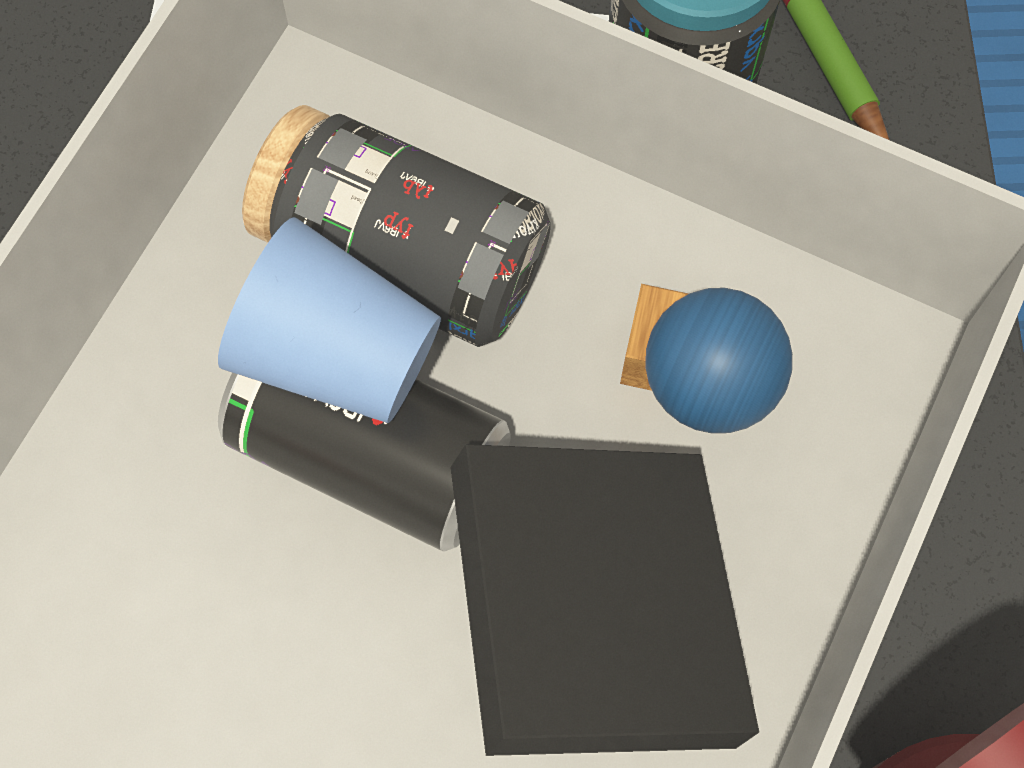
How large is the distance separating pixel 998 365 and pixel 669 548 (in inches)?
8.61

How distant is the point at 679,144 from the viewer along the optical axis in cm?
77.1

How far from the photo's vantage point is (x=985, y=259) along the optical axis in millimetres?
734

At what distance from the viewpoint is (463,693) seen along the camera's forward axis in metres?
0.727

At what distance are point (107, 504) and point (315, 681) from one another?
13.3 centimetres

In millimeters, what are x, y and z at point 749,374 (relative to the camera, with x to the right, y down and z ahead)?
(102, -4, 679)

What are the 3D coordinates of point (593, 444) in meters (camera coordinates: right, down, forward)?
(0.040, 0.029, 0.769)

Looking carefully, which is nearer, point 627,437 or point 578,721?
point 578,721

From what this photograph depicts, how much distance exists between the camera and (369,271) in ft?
2.226

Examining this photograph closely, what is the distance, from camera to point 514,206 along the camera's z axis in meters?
0.736

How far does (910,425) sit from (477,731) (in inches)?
10.10

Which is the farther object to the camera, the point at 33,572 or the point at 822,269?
the point at 822,269

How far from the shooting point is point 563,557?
663mm

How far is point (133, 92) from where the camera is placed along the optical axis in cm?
71.8

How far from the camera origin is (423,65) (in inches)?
32.34

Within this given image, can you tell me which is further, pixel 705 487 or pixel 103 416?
pixel 103 416

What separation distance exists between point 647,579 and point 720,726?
0.222 ft
